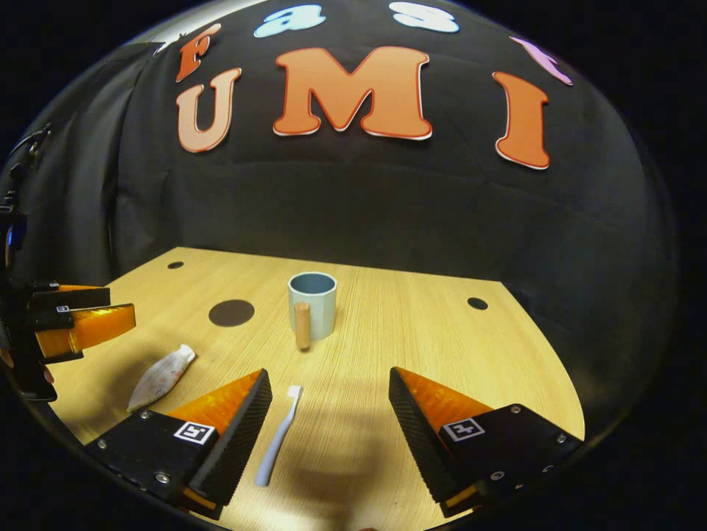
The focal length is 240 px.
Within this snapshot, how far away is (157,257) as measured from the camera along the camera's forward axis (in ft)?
1.839

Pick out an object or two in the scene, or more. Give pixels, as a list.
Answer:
- toothbrush (278, 436)

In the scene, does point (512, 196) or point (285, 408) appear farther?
point (512, 196)

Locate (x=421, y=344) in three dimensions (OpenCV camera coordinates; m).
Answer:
(0.108, 0.135, 0.336)

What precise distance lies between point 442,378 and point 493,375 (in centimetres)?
9.1

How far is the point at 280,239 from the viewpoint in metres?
0.595

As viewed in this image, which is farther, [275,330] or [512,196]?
[512,196]

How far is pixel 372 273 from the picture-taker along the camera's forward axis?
0.574 metres

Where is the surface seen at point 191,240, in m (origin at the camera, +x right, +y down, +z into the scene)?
(-0.530, -0.098, 0.639)

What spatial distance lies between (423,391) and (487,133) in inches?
21.67

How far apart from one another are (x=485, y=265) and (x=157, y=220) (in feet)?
3.343

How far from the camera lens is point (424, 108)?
0.373 m

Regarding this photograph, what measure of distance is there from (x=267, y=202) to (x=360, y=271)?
304 millimetres

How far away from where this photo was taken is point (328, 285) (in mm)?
363

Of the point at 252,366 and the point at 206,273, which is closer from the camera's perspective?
the point at 252,366

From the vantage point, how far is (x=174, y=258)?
0.564 m

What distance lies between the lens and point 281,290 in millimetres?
453

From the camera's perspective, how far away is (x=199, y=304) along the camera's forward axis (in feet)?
1.204
